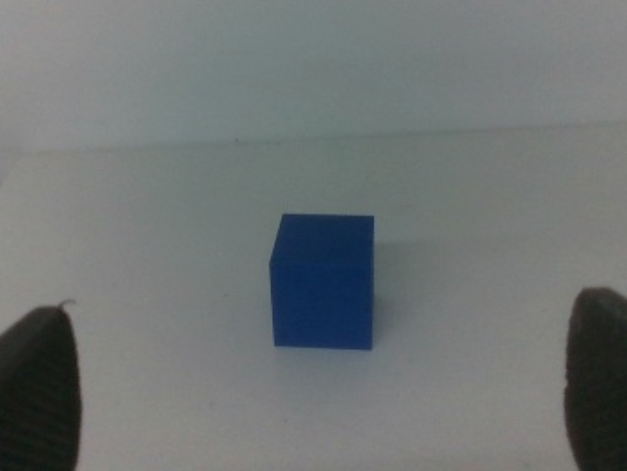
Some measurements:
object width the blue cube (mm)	50
